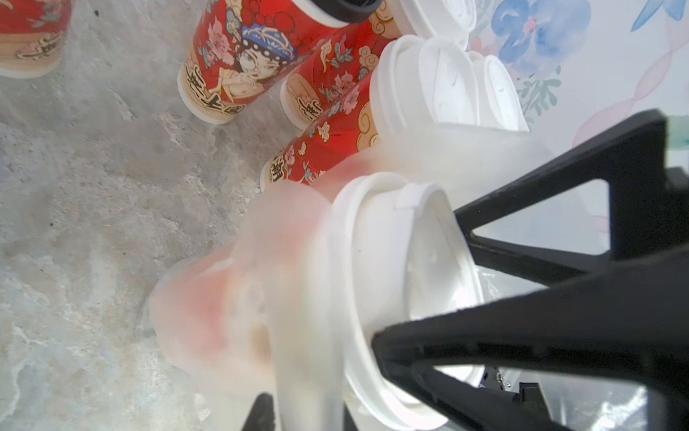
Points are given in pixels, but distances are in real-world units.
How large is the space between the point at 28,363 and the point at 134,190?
0.120 metres

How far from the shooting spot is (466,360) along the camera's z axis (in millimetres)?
84

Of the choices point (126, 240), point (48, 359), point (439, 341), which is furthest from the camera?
point (126, 240)

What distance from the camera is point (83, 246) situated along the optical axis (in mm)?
201

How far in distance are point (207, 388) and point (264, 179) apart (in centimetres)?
17.2

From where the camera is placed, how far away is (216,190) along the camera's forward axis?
0.912ft

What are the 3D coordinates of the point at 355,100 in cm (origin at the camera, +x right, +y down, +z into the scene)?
(0.6, -7.0, 21.8)

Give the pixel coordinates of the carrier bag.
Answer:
(301, 353)

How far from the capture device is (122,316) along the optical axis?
0.687ft

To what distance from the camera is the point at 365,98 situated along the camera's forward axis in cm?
21.2

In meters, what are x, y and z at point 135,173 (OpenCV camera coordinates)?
(-0.160, -0.030, 0.234)

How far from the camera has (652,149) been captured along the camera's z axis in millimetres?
116

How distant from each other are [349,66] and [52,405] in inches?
12.28

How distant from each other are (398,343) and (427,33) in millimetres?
215

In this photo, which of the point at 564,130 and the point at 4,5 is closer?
the point at 4,5

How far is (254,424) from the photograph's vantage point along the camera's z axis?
0.077 meters

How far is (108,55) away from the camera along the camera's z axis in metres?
0.236

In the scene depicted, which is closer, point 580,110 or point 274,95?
point 274,95
